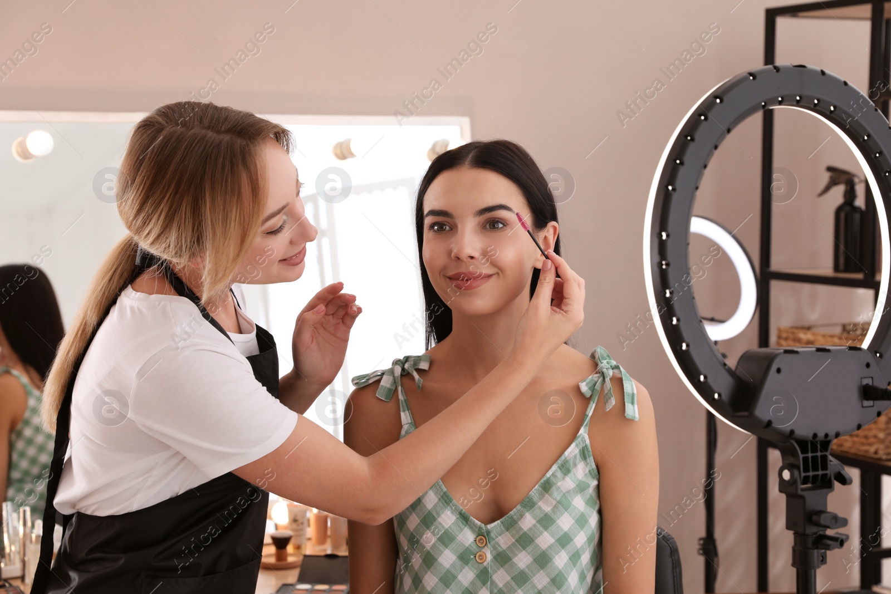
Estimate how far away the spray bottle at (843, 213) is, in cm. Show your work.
Edge pixels: (839, 168), (843, 272)
Physical span ≈ 30.7 cm
Span in the image = sqrt((843 - 839)^2 + (272 - 168)^2) = 104 px
Focal length ≈ 750 px
Distance = focal length * physical span / span in the image = 750 * 30.7 / 104 = 221.4 cm
